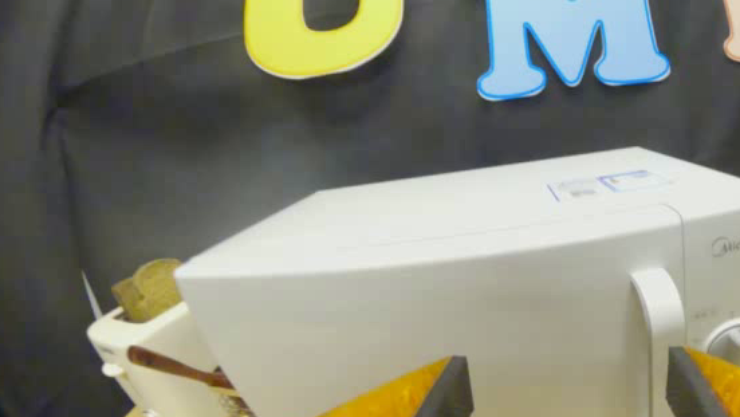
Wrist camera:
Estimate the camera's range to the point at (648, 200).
Depth: 236 millimetres.
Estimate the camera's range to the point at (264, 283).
Depth: 283 millimetres.
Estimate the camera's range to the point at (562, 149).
Depth: 649 millimetres.
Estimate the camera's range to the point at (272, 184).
Depth: 728 millimetres.
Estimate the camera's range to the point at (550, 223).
Depth: 242 millimetres.
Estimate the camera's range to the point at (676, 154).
Depth: 602 millimetres.
